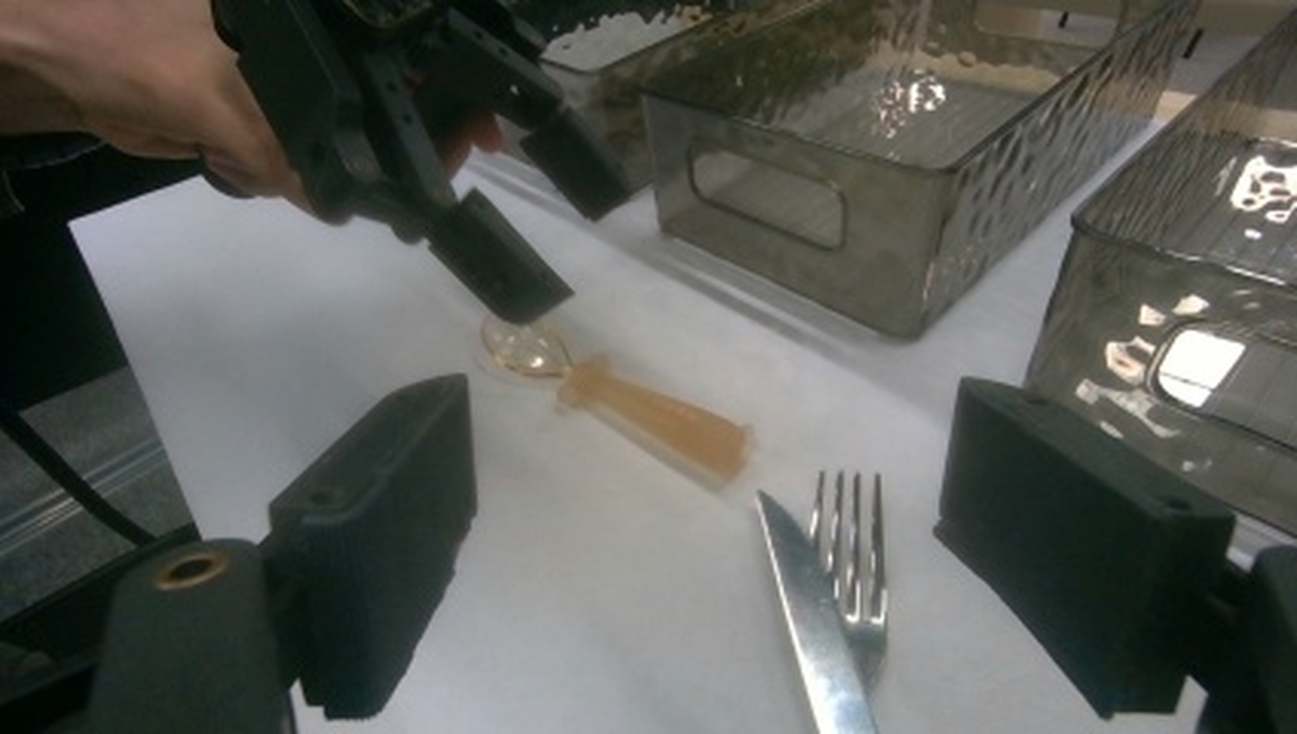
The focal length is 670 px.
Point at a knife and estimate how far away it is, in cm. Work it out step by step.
Location: (830, 677)
Opposite edges: (788, 621), (835, 607)
Apparent size = sqrt((835 - 788)^2 + (621 - 607)^2) = 49 px
Physical size: about 1.4 cm
Distance = focal length * physical size / apparent size = 670 * 1.4 / 49 = 19.1 cm
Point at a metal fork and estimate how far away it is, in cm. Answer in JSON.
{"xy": [861, 604], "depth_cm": 19.4}
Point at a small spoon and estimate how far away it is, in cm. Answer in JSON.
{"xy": [683, 432], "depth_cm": 24.0}
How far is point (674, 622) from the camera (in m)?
0.198
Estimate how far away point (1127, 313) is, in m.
0.187
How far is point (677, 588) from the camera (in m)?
0.206
